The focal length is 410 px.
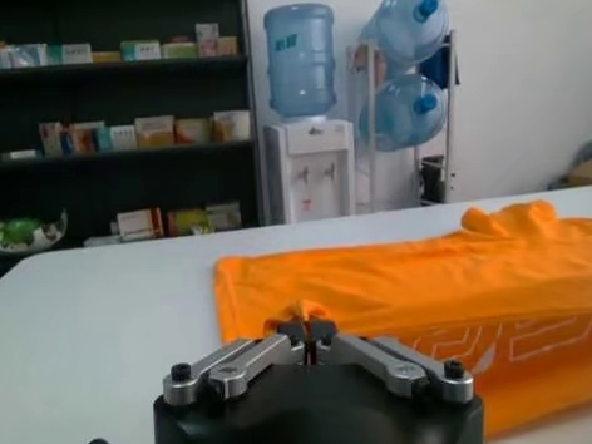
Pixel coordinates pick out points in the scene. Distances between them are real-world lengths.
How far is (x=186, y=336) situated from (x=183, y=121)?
1482 mm

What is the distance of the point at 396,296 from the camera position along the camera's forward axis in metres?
0.40

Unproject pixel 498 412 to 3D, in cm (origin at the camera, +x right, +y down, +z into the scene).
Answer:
(12.4, 11.6, 25.2)

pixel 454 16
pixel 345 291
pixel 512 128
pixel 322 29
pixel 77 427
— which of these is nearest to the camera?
pixel 77 427

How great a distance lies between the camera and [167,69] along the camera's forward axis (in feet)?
5.31

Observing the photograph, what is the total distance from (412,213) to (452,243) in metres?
0.15

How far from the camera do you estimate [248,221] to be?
191.3 centimetres

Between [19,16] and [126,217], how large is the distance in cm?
86.4

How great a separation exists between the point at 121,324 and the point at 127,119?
1.56m

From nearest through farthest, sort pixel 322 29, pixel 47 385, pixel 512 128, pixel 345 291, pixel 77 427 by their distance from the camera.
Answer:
pixel 77 427
pixel 47 385
pixel 345 291
pixel 322 29
pixel 512 128

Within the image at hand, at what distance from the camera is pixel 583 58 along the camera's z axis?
2.12 meters

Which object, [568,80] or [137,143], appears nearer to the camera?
[137,143]

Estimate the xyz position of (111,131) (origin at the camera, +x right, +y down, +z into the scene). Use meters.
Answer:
(-0.751, -0.368, 1.644)

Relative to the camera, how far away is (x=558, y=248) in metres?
0.49

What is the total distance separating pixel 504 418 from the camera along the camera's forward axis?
9.91 inches

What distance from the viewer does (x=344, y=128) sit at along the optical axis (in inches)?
61.74

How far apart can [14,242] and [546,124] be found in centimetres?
253.3

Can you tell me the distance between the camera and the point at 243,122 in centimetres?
159.2

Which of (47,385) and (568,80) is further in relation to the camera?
(568,80)

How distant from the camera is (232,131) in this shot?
1.60 metres

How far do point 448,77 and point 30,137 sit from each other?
1.73m

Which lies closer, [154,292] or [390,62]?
[154,292]

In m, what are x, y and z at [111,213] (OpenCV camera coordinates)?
(-0.821, -0.036, 1.795)
